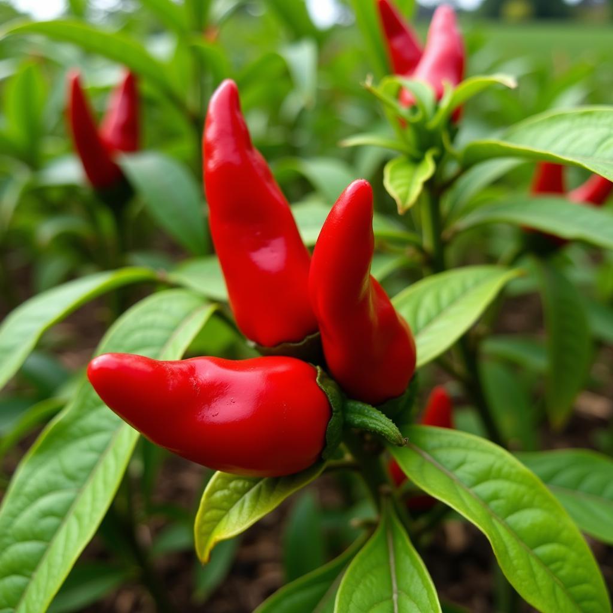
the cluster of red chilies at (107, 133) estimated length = 4.3cm.
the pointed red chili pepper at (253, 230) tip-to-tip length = 5.8cm.
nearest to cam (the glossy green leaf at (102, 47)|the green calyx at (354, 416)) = The green calyx.
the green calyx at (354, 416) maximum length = 2.3cm.
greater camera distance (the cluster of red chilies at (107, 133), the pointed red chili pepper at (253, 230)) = The cluster of red chilies.
